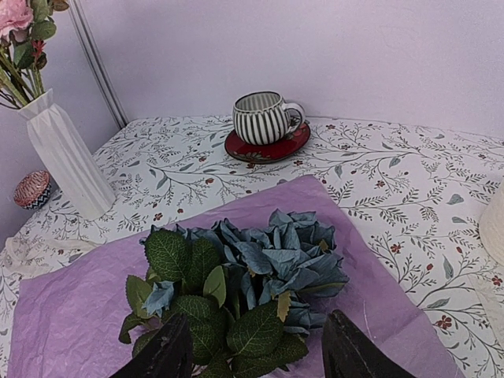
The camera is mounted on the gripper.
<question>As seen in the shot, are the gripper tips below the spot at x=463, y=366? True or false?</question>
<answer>false</answer>
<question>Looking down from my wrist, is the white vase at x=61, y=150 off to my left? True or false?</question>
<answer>true</answer>
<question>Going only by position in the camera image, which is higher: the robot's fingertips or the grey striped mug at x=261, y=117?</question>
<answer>the grey striped mug at x=261, y=117</answer>
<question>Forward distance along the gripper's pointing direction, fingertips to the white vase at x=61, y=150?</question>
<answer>around 11.0 inches</answer>
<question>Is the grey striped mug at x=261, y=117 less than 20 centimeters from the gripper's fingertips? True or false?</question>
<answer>false</answer>
